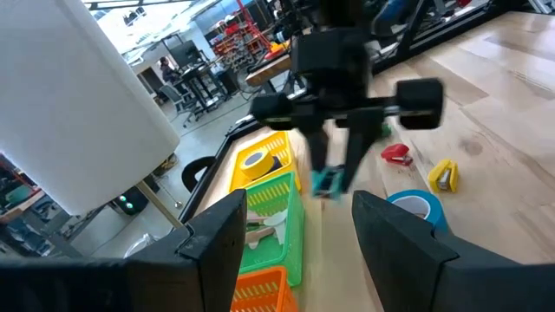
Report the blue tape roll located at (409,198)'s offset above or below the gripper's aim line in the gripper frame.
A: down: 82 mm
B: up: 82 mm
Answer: A
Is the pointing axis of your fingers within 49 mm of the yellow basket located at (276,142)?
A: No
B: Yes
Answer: A
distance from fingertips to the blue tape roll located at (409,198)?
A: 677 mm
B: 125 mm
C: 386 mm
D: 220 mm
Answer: D
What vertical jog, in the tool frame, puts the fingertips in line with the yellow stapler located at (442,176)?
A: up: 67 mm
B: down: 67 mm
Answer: B
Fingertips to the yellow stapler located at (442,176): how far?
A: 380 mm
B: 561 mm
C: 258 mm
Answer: C
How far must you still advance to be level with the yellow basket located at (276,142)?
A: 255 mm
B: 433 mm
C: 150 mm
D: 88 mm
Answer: B
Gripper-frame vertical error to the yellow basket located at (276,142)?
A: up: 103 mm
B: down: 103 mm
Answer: B
